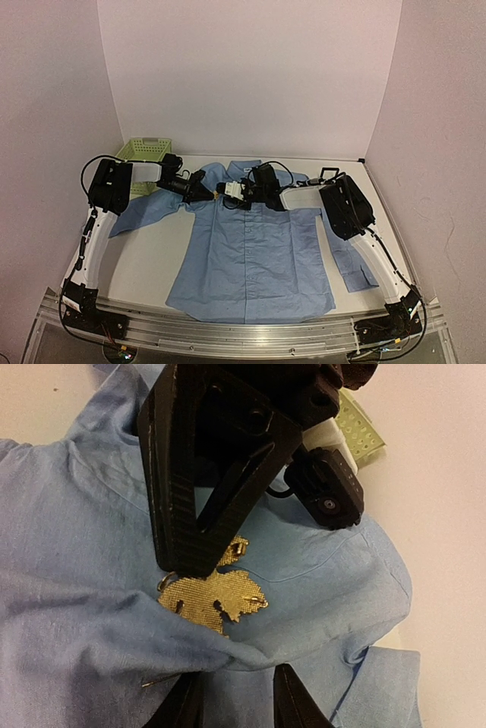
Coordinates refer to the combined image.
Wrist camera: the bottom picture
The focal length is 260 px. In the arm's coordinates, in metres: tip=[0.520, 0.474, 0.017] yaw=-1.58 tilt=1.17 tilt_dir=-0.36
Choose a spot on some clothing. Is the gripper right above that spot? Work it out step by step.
Clothing: pixel (76, 592)
Spot straight below the gripper: (220, 680)
Offset right in the image ≈ -0.063 m
Offset up in the image ≈ 0.022 m
Image right, in the arm's axes = (cos(yaw), sin(yaw)) = (cos(-1.58), sin(-1.58)) = (-0.009, -1.000)
Image up, in the arm's axes = (-sin(yaw), cos(yaw)) = (1.000, -0.009)
Move = offset right × image right + offset up × image up = -0.063 × (-0.009, -1.000) + 0.022 × (1.000, -0.009) = (0.023, 0.063) m
New position = tip + move = (0.520, 0.474) + (0.023, 0.063) = (0.543, 0.537) m
Distance to move = √(0.023² + 0.063²) = 0.067 m
Lined up (within 0.02 m)? 0.067 ≥ 0.02, so no
